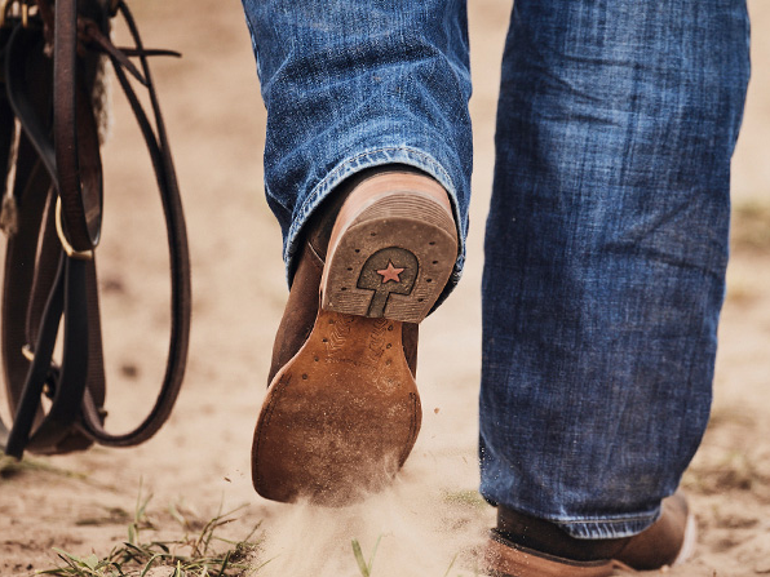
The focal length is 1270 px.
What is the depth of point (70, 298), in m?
1.047
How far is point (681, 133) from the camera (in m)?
1.005
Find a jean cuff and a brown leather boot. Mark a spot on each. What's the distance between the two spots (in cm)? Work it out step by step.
Jean cuff: at (358, 167), depth ~ 83.6 cm
Brown leather boot: at (353, 340), depth ~ 87.6 cm
Difference across the image ~ 11.4 cm
Depth difference = 87.6 - 83.6 = 4.0 cm
Distance = sqrt(difference across the image**2 + depth difference**2) = sqrt(11.4**2 + 4.0**2) = 12.1 cm
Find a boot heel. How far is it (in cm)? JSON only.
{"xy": [390, 249], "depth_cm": 81.9}
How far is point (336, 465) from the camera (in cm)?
91.7
